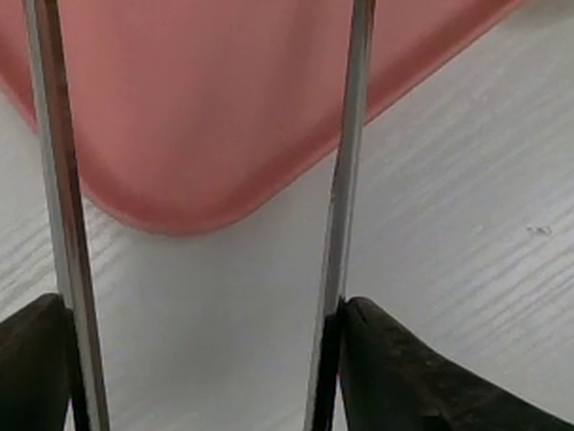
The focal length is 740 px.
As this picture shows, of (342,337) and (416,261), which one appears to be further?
(416,261)

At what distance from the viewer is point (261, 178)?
0.677 ft

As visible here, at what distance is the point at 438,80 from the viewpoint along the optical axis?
212 millimetres

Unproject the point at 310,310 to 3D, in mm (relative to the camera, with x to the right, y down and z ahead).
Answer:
(7, 27, 214)

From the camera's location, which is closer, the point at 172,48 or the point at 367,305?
the point at 367,305

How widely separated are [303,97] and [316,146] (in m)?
0.014

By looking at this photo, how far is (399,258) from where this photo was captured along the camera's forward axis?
215 millimetres

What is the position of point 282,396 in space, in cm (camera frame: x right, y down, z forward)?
(-0.2, 5.3, 21.6)

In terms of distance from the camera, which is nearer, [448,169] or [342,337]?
[342,337]

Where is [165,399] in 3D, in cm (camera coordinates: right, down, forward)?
(-3.6, 5.4, 21.3)

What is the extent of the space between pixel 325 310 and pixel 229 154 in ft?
0.172

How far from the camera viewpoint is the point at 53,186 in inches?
8.08

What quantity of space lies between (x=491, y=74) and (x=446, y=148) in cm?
2.4

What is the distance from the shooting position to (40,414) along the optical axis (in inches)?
4.63

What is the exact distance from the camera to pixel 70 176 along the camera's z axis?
20.5 cm

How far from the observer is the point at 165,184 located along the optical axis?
206 millimetres

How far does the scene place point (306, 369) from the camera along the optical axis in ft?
0.709

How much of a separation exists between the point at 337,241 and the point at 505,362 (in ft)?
0.201

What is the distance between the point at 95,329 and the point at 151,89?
7.0cm

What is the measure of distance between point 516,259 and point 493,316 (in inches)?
0.69

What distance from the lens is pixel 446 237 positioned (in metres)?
0.215
